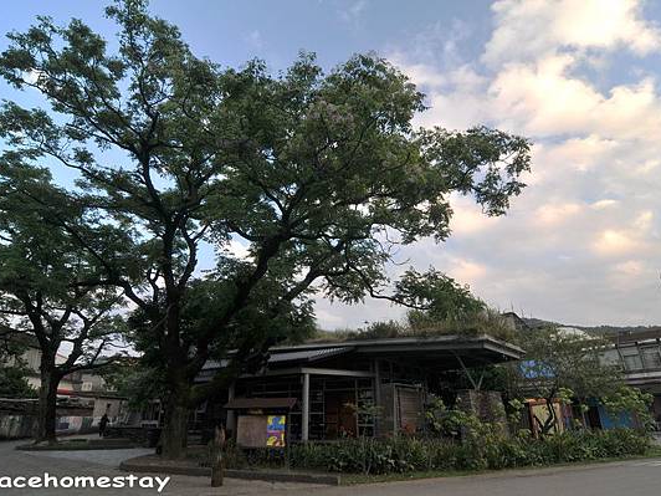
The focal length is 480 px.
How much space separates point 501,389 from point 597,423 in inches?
615

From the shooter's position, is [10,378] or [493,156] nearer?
[493,156]

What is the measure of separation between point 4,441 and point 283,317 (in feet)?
74.4

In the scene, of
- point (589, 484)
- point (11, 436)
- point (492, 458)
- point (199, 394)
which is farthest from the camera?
point (11, 436)

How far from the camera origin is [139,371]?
1066 inches

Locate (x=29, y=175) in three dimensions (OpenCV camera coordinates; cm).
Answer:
(-930, -222, 1472)

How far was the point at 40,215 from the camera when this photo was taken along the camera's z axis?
611 inches

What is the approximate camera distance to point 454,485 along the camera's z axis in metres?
10.9

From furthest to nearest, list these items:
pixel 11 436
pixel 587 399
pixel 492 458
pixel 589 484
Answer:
pixel 11 436 > pixel 587 399 > pixel 492 458 > pixel 589 484

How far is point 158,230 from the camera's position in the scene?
59.0 feet

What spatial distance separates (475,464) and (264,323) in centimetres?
766

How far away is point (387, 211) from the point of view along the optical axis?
14103 millimetres

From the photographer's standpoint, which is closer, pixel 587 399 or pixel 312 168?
pixel 312 168

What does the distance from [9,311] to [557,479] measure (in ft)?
78.2

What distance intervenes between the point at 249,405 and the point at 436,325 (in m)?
6.94

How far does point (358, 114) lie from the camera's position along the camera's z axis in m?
10.9

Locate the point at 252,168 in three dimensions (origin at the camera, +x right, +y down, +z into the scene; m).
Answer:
(-2.00, -2.05, 12.39)

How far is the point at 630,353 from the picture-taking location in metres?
36.3

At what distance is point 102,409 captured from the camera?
142 feet

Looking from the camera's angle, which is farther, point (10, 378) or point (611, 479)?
point (10, 378)

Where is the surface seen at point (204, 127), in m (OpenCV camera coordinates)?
(-3.24, -3.10, 12.34)

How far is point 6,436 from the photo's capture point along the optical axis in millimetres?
29420

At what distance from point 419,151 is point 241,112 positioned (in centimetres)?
488
